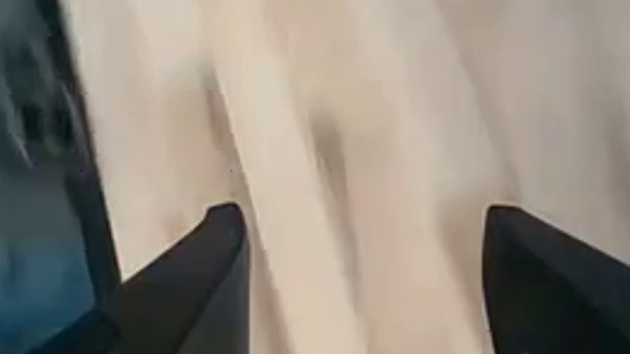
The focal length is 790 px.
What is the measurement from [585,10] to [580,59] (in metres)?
0.02

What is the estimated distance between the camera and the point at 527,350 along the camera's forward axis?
91 mm

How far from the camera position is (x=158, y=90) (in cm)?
43.8

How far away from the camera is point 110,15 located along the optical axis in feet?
1.52

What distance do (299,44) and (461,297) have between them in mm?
146

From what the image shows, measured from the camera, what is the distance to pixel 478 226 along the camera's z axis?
1.114 ft

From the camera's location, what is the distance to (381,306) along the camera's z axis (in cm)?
36.0

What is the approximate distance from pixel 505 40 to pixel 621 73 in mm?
51

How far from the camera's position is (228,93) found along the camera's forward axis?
413 millimetres

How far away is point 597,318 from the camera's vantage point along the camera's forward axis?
0.07m

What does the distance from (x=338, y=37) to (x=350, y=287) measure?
0.12 meters

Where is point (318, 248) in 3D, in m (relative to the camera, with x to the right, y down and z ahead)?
(0.002, 0.033, 0.378)

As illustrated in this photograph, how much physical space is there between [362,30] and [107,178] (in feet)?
0.58

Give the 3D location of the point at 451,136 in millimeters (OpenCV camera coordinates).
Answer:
(60, -18, 348)

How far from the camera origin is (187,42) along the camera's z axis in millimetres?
431

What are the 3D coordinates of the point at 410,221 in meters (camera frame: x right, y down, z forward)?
(0.043, 0.019, 0.355)

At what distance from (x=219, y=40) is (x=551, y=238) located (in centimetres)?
34.4

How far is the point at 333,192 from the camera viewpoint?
37.7 centimetres
